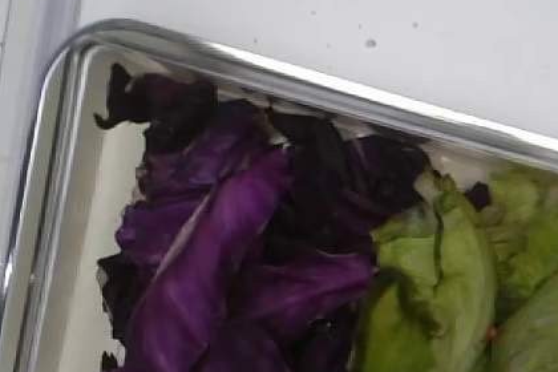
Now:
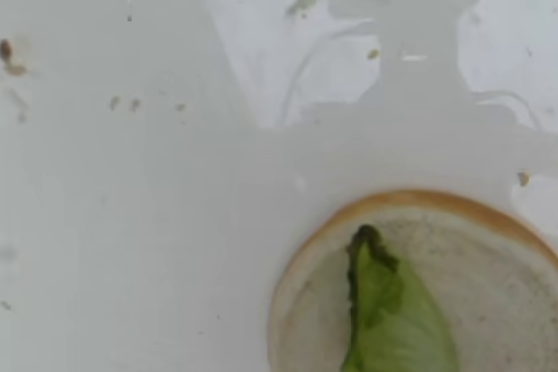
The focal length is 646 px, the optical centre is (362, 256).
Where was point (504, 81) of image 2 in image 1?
out of view
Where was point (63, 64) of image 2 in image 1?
out of view
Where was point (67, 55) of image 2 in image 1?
out of view
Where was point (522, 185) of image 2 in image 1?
out of view
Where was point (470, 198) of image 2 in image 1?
out of view
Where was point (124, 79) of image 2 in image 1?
out of view
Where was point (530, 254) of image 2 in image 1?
out of view
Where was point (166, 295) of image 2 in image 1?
out of view
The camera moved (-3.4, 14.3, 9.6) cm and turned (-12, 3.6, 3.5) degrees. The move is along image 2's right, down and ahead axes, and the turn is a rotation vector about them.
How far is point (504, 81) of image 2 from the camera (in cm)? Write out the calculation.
Same point in image 1: out of view, so can't triangulate
Estimated depth ≈ 17.2 cm
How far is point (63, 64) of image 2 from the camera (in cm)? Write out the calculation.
Same point in image 1: out of view, so can't triangulate
Estimated depth ≈ 17.9 cm
